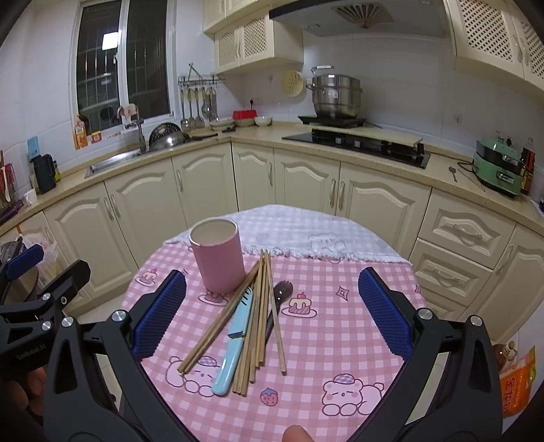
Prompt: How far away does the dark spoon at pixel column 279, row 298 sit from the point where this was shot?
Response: ~34.1 cm

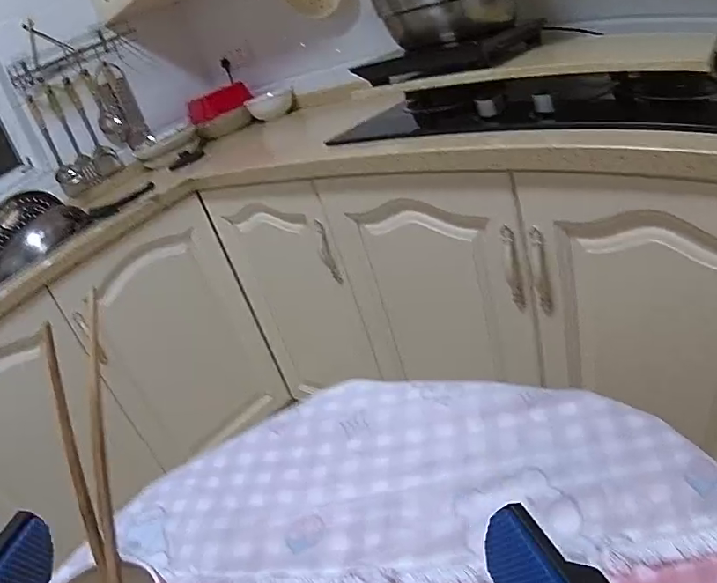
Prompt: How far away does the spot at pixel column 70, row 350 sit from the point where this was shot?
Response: ~106.5 cm

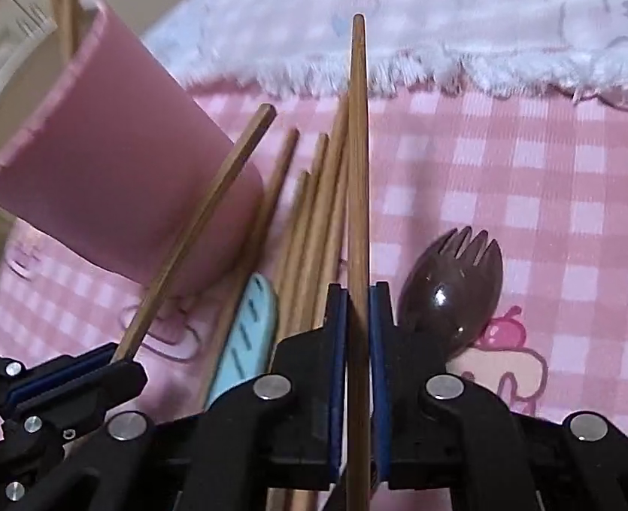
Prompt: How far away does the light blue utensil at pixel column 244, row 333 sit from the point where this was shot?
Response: ~18.0 cm

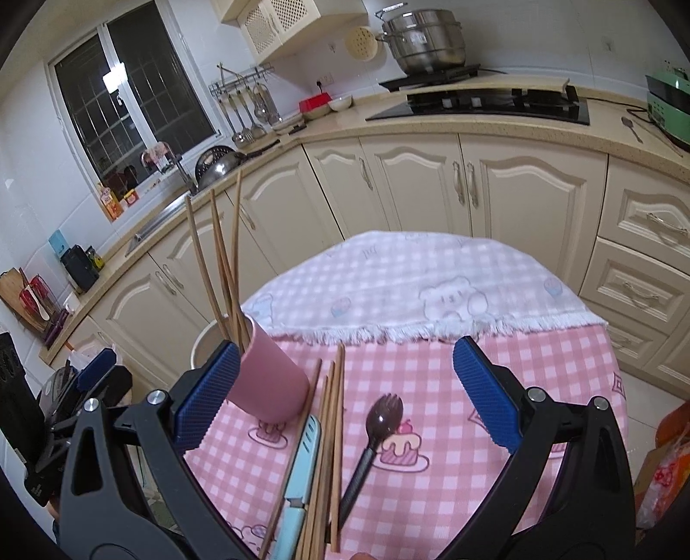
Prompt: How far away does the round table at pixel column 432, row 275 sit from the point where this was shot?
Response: ~33.7 cm

